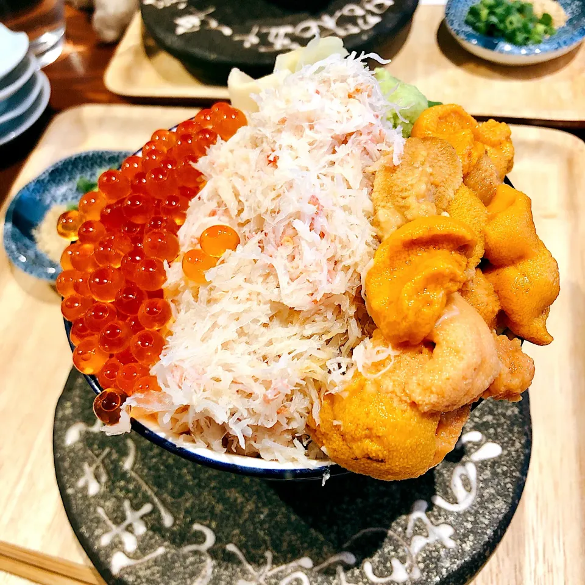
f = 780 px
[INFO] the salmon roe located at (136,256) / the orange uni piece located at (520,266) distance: 0.109 metres
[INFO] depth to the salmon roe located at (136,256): 0.229 metres
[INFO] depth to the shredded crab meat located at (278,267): 0.215 metres
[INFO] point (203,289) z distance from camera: 0.224 metres
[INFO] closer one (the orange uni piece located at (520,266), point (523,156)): the orange uni piece located at (520,266)
